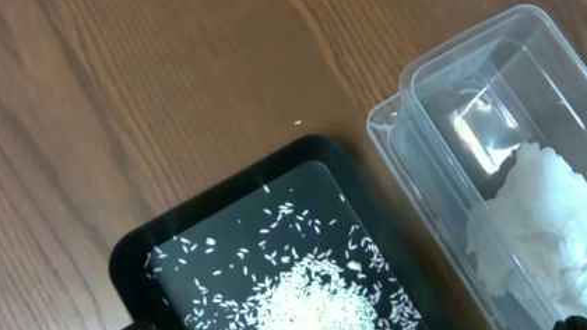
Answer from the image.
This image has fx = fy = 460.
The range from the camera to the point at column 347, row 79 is 42 cm.
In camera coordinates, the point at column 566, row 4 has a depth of 45 cm.
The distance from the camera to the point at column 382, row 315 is 36 cm.
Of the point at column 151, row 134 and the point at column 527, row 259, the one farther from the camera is the point at column 151, row 134.
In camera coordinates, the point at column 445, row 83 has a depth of 38 cm.
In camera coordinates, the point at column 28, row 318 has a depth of 36 cm.
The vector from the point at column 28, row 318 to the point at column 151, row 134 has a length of 16 cm.
